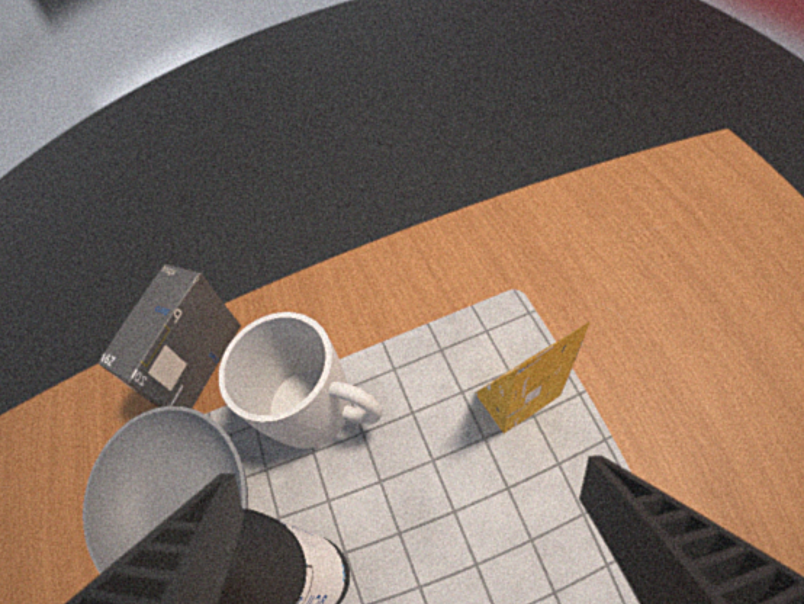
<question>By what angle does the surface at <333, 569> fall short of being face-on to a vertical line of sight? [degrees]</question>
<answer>90</answer>
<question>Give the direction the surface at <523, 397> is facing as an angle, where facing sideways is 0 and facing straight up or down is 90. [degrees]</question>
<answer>0</answer>
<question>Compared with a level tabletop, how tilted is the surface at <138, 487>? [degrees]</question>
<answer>35</answer>
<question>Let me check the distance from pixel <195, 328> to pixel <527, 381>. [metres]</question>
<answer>0.251</answer>
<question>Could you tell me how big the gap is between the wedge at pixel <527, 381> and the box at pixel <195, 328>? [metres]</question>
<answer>0.212</answer>
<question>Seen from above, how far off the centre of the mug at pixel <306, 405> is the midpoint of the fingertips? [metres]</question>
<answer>0.150</answer>
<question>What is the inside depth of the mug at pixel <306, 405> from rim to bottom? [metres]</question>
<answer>0.068</answer>
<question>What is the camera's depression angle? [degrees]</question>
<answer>54</answer>
